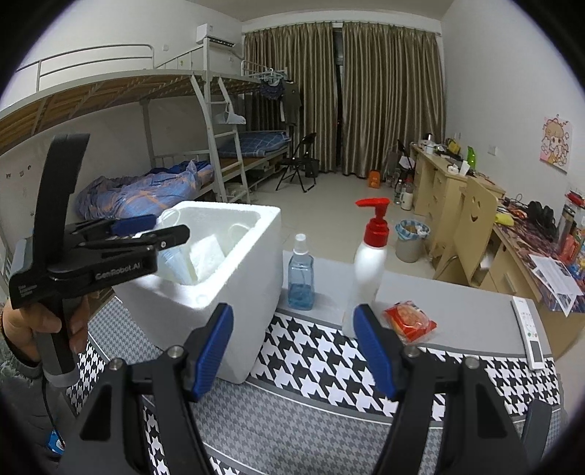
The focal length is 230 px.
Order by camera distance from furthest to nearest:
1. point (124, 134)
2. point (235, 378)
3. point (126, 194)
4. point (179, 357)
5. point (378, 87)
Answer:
point (378, 87) → point (124, 134) → point (126, 194) → point (235, 378) → point (179, 357)

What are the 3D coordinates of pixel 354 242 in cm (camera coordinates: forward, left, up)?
(187.1, -52.6, 5.4)

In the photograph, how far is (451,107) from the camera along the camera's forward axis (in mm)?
2067

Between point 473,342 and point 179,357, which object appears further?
point 473,342

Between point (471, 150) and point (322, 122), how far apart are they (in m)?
2.35

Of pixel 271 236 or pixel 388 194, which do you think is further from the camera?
pixel 388 194

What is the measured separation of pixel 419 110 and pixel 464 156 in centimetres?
123.0

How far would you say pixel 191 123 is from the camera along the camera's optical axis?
97.74 inches

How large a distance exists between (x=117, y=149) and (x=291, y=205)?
6.757 feet

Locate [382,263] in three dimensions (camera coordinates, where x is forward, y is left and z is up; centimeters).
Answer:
(23.7, -10.1, -1.6)

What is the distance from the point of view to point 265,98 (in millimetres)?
3210

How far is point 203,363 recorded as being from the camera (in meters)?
0.07

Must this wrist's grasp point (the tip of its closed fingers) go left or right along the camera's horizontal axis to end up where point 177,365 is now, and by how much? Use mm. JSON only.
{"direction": "left", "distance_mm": 43}

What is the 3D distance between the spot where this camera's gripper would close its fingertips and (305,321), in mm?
216

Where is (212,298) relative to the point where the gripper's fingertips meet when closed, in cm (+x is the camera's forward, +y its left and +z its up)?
(3.0, 6.2, -0.1)

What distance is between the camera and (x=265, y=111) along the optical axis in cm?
335.3

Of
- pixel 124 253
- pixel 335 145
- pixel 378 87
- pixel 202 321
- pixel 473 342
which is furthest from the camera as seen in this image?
pixel 335 145

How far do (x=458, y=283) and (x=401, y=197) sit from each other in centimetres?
154.3

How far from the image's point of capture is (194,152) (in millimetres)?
1857

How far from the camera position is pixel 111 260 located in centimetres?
10.4

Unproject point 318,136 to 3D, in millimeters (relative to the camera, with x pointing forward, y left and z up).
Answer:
(3331, -420, 1847)

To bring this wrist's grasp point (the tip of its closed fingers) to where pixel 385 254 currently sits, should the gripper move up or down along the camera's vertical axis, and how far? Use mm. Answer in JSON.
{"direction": "up", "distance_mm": 30}

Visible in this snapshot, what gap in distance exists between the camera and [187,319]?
0.540ft

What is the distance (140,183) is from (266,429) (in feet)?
5.59

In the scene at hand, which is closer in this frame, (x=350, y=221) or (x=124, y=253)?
(x=124, y=253)

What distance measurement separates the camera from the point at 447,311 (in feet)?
1.05

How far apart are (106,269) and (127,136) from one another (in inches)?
100.24
